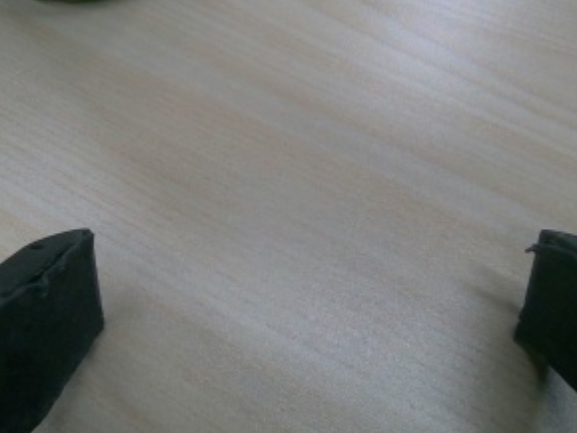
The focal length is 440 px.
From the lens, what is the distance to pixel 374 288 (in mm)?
104

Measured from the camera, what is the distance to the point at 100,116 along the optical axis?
123 millimetres

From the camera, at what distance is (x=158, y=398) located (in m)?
0.091

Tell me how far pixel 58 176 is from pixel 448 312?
0.343ft

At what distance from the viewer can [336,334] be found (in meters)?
0.099

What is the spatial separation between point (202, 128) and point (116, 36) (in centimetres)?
4.8

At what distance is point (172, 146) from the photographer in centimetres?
11.9

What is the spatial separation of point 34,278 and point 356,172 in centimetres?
8.1

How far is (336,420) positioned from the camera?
0.300 ft

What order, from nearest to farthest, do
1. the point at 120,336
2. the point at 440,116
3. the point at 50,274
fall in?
the point at 50,274 < the point at 120,336 < the point at 440,116

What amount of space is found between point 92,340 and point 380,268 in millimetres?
67

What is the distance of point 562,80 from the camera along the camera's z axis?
0.135 meters

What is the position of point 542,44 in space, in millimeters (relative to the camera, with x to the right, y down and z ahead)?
(81, -55, 142)

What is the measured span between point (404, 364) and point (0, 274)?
8.0 centimetres

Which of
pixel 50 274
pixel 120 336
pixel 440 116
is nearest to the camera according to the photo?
pixel 50 274

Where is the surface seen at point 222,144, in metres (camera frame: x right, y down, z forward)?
(-0.019, -0.020, 0.120)

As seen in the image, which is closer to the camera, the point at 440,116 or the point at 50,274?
the point at 50,274

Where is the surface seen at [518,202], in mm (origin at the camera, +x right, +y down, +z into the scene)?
(60, -4, 116)

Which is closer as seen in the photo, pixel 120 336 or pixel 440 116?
pixel 120 336

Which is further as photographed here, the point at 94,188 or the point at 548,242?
the point at 94,188

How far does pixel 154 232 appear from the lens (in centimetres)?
10.8

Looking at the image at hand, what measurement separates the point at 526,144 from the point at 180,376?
0.361 ft

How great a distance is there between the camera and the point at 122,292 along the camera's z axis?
0.101 metres
